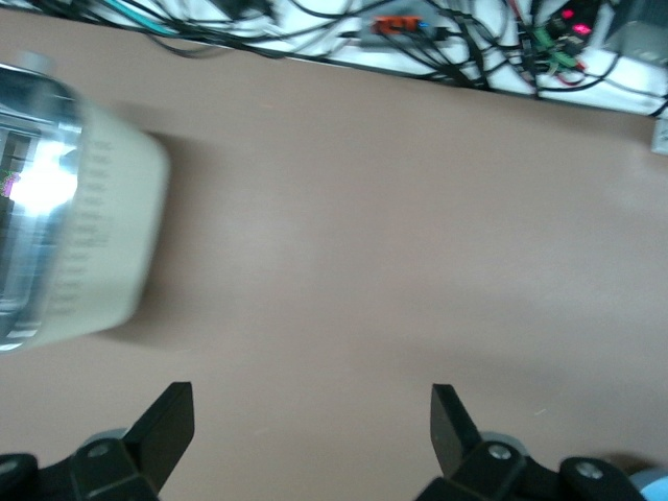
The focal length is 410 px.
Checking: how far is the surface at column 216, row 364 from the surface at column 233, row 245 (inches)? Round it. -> 6
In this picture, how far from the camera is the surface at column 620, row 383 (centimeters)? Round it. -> 47
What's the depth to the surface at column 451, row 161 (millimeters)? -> 494
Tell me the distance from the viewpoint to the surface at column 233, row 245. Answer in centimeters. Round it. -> 51
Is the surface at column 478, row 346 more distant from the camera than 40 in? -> no
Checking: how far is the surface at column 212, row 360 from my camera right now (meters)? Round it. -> 0.50
